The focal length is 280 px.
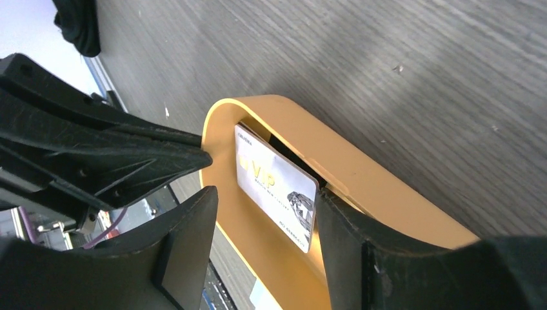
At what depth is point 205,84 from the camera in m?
0.255

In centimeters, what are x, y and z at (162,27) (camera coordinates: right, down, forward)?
(-11.4, -13.9, 29.3)

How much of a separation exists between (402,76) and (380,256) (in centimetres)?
9.3

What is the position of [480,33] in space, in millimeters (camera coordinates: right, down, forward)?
(77, -46, 102)

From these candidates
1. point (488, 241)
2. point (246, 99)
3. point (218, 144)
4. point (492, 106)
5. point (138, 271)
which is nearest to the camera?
point (488, 241)

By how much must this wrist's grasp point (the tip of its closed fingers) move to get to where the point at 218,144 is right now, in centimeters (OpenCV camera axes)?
(-3.3, -2.8, 4.7)

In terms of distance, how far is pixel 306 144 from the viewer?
0.462ft

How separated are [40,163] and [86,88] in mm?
603

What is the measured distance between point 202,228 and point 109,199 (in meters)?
0.111

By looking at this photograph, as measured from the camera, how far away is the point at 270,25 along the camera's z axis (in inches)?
7.03

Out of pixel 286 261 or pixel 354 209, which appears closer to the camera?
pixel 354 209

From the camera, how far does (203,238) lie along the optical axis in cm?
11.9

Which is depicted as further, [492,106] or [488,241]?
[492,106]

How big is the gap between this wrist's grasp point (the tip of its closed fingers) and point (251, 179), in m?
0.050

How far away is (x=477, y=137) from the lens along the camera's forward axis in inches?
4.33

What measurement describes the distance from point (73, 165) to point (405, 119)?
0.624ft

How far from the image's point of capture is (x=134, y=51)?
375 mm

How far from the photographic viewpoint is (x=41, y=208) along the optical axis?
0.166 meters

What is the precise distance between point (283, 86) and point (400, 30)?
7.8 centimetres

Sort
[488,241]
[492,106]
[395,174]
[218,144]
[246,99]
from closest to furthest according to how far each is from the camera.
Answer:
[488,241] < [492,106] < [395,174] < [246,99] < [218,144]

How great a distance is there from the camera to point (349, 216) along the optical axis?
0.326 feet

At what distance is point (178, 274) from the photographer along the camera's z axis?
3.42 inches

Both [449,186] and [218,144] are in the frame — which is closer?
[449,186]

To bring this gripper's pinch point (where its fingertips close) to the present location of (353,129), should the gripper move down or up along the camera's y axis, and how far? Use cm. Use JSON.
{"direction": "up", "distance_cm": 3.4}

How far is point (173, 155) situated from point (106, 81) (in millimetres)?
435

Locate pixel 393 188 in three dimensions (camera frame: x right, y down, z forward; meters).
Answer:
(0.057, 0.014, 0.129)

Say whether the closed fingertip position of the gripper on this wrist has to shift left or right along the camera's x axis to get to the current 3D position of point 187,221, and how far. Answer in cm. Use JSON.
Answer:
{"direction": "left", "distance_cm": 2.6}
